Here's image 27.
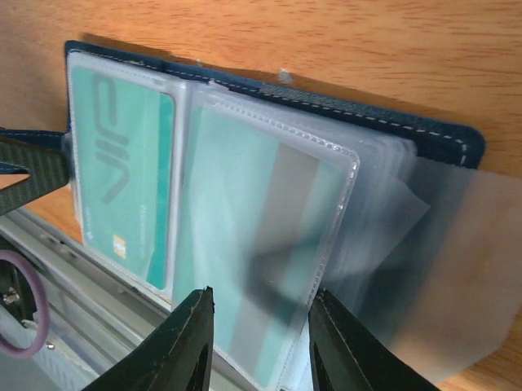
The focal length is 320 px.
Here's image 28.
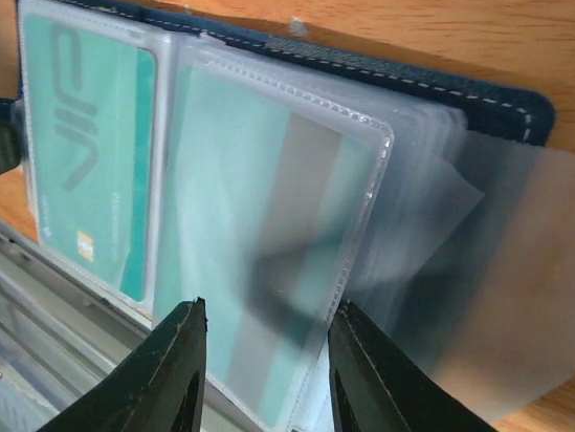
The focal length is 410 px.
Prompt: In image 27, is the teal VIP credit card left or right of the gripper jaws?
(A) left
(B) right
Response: (A) left

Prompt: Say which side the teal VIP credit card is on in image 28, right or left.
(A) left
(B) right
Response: (A) left

